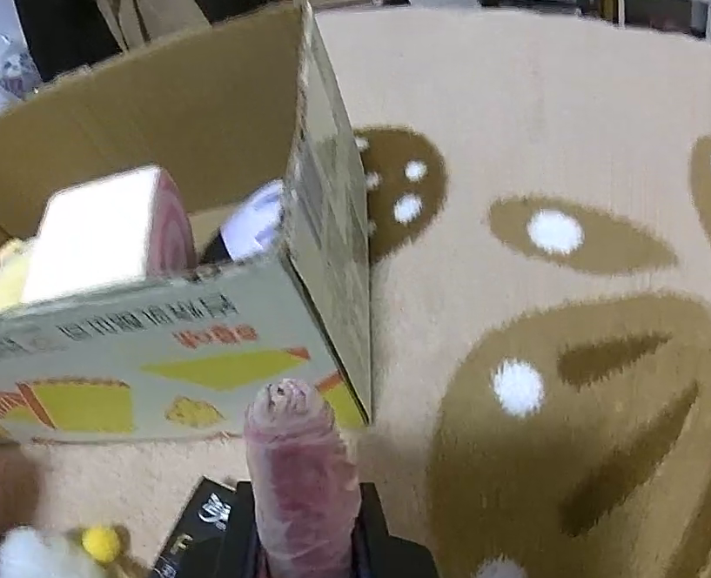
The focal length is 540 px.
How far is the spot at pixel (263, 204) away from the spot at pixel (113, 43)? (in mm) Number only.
1053

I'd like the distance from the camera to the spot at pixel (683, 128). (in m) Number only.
0.278

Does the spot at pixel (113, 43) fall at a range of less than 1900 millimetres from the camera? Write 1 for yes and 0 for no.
1

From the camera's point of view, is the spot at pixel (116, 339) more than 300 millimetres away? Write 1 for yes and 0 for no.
0

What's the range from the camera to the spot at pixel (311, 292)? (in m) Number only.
0.138

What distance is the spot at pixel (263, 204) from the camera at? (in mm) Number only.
207

